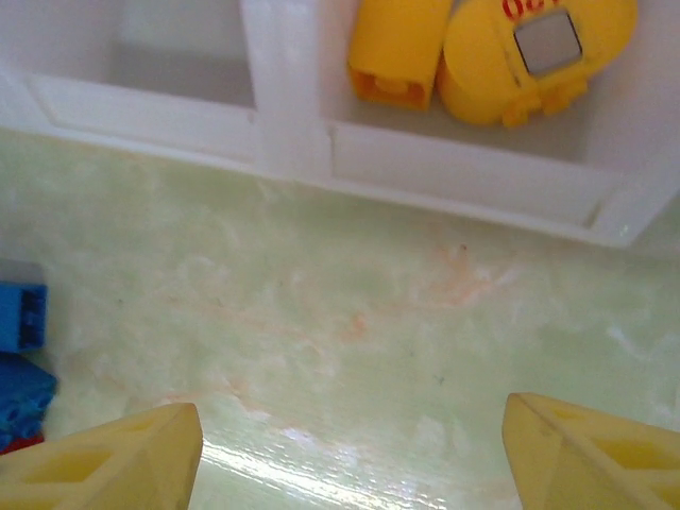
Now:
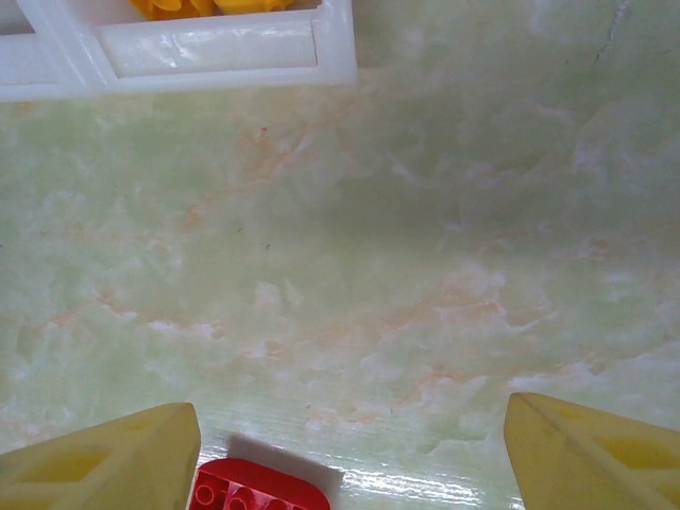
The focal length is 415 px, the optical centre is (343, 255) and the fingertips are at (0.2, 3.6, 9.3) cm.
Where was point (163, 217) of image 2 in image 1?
[321, 317]
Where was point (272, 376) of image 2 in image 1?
out of view
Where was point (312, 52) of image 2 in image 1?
[587, 215]
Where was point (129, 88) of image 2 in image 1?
[333, 185]
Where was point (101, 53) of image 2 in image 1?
[327, 151]
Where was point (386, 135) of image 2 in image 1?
[609, 291]
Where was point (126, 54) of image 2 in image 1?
[351, 158]
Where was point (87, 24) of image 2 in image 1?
[323, 119]
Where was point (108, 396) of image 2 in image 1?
[222, 496]
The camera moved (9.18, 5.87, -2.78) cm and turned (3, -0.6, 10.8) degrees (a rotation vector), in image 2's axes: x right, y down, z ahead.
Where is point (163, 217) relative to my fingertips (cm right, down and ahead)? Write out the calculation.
Match in image 1: (321, 317)
Lens distortion: small
Without the rotation = (321, 317) rotated by (-3, 0.6, -10.8) degrees = (339, 342)
Shift in x = 339 − 163 = 176 px
Pixels from centre = 339 − 343 = -4 px
Depth = (focal length × move right − pixels from centre × move ahead) ÷ shift = (415 × 9.18 − (-4) × (-2.78)) ÷ 176 = (3809.7 − 11.12) ÷ 176 = 3798.58 ÷ 176 = 21.6 cm
Right of the camera = (x − centre x) × depth ÷ focal length = (163 − 343) × 21.6 ÷ 415 = -9.4 cm
Down from the camera = (y − centre y) × depth ÷ focal length = (217 − 255) × 21.6 ÷ 415 = -2.0 cm
Offset = (right, down, depth) − fingertips = (-9.4, -2.0, 21.6) − (0.2, 3.6, 9.3) = (-9.6, -5.6, 12.3) cm
Between the fingers? no
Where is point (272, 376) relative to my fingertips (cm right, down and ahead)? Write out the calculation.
Match in image 1: out of view, so can't triangulate
Depth by eye ≈ 20.2 cm
Right of the camera = (x − centre x) × depth ÷ focal length = (272 − 343) × 20.2 ÷ 415 = -3.5 cm
Down from the camera = (y − centre y) × depth ÷ focal length = (376 − 255) × 20.2 ÷ 415 = 5.9 cm
Offset = (right, down, depth) − fingertips = (-3.5, 5.9, 20.2) − (0.2, 3.6, 9.3) = (-3.7, 2.3, 10.9) cm
Between the fingers? no
